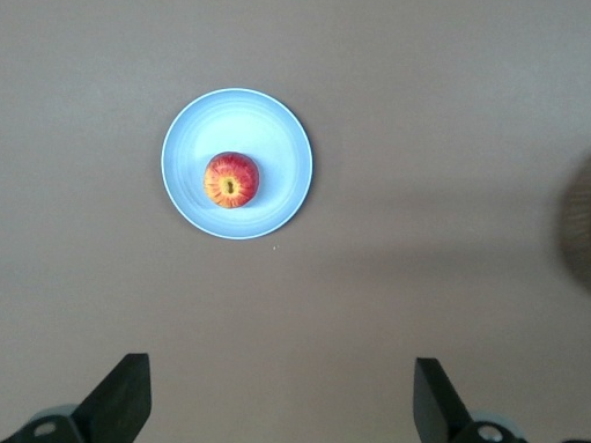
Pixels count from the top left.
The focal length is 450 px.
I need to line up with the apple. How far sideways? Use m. Just about 0.088 meters left.
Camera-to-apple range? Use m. Estimated at 0.553 meters.
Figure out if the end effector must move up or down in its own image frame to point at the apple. That's a move up.
